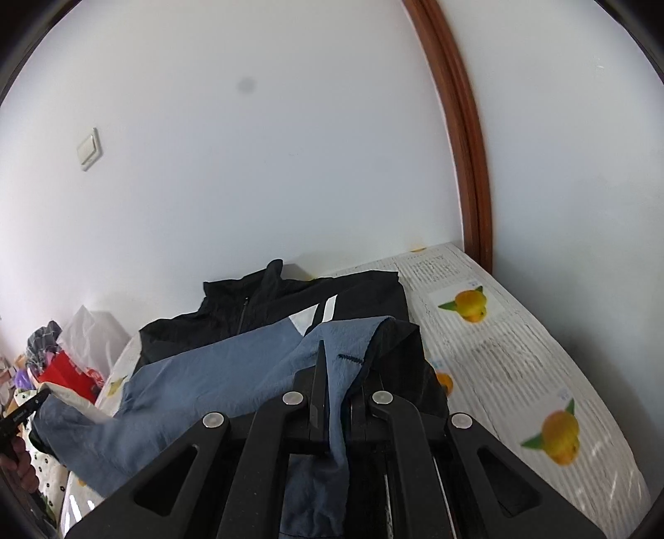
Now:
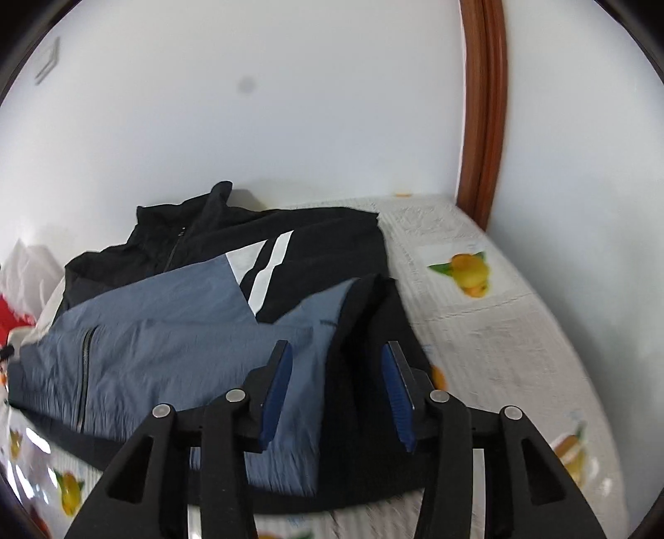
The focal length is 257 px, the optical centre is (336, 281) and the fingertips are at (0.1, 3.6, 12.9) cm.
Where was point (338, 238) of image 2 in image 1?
[370, 296]
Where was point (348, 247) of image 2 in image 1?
[378, 302]
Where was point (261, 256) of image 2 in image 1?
[316, 315]
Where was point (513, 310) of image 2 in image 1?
[505, 326]
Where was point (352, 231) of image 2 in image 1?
[379, 289]
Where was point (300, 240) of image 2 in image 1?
[342, 301]
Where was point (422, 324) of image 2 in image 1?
[435, 348]
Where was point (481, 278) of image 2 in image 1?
[480, 307]
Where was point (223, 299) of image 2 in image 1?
[293, 347]
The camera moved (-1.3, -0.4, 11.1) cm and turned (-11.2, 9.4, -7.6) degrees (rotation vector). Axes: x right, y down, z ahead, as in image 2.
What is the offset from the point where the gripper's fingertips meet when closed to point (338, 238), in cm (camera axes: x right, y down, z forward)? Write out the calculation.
In image 1: (370, 296)
Lens distortion: small
Corrected for the turn = (370, 296) rotated by (11.2, -9.4, 7.6) degrees = (329, 247)
Parallax in x = 329 - 338 = -9 px, too small to triangulate
Depth ~ 30.7 cm
Right of the camera ~ 0.3 cm
Down from the camera ~ -5.3 cm
Offset = (right, down, depth) - fingertips = (0.3, -5.3, 30.7) - (0.1, 3.6, 12.9) = (0.2, -8.9, 17.8) cm
Between the fingers? no
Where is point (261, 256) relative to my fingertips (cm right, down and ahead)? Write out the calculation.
In image 1: (316, 315)
Lens distortion: too large to triangulate
Depth ~ 29.4 cm
Right of the camera ~ -8.9 cm
Down from the camera ~ -3.0 cm
Offset = (right, down, depth) - fingertips = (-8.9, -3.0, 29.4) - (0.1, 3.6, 12.9) = (-9.0, -6.6, 16.5) cm
Between the fingers? no
